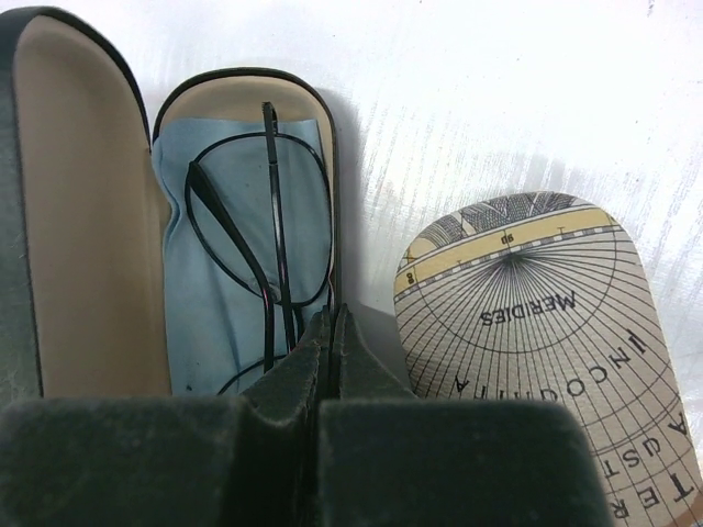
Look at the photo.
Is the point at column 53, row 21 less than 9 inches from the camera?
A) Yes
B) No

A)

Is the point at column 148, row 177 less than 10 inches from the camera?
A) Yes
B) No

A)

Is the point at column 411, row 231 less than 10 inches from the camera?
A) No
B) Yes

B)

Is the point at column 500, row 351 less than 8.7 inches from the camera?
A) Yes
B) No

A)

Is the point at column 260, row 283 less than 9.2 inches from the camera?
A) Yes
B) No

A)

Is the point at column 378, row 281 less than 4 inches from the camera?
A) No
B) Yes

A)

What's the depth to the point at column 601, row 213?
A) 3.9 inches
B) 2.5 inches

A)

